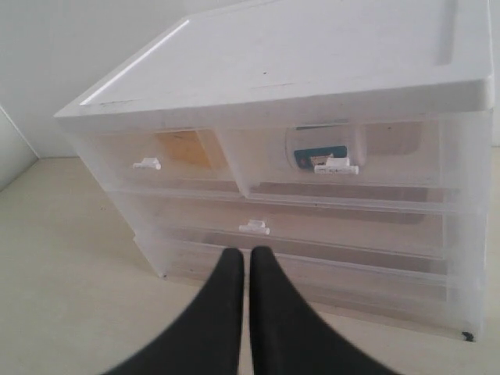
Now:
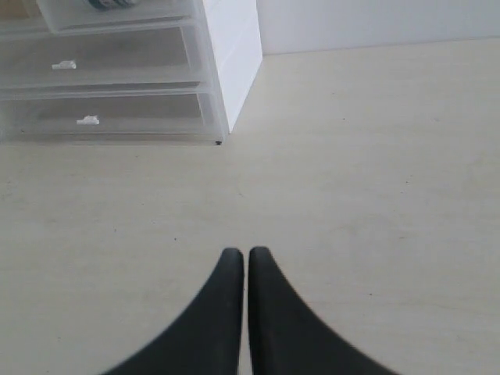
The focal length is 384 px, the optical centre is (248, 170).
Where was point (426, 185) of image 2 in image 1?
out of view
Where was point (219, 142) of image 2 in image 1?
[470, 336]
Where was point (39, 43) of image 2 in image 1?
[226, 198]
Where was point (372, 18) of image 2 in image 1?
out of view
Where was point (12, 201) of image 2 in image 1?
out of view
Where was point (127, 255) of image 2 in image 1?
out of view
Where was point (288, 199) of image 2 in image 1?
out of view
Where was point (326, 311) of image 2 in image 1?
out of view
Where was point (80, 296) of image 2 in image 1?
out of view
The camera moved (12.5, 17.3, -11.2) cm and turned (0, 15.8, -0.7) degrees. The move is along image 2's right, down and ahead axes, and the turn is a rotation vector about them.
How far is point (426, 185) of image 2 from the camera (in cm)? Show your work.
In image 1: out of view, so can't triangulate
Estimated depth ≈ 36.1 cm
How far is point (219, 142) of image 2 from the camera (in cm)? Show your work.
In image 1: (470, 336)
Lens distortion: small
Without the rotation = (470, 336) rotated by (0, -15.8, 0.7) degrees = (344, 320)
Disparity in y = 320 − 142 = 178 px
Pixels from centre = 320 − 170 = 150 px
Depth = (focal length × move down − pixels from centre × move ahead) ÷ disparity = (384 × 17.3 − 150 × (-11.2)) ÷ 178 = (6643.2 − (-1680)) ÷ 178 = 8323.2 ÷ 178 = 46.8 cm
